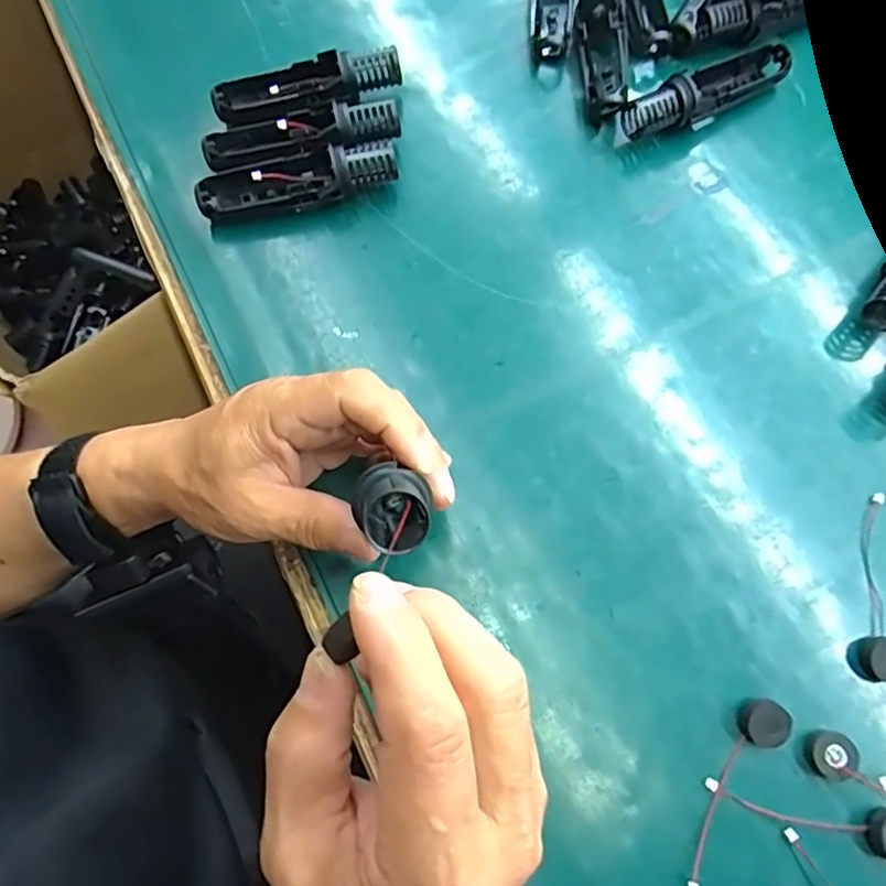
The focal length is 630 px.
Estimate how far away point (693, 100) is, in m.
0.393
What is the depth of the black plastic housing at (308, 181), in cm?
38.9
